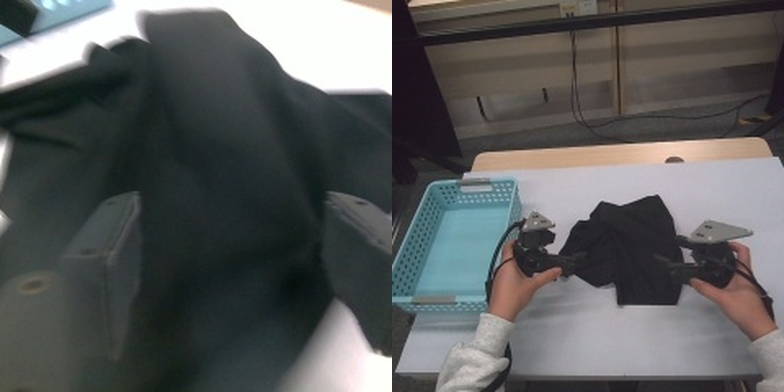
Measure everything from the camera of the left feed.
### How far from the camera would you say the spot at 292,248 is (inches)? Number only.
6.4

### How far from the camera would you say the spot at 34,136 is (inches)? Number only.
8.8

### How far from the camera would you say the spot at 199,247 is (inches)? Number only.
6.5

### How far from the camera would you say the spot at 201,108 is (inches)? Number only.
8.0

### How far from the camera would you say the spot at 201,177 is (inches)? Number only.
7.4

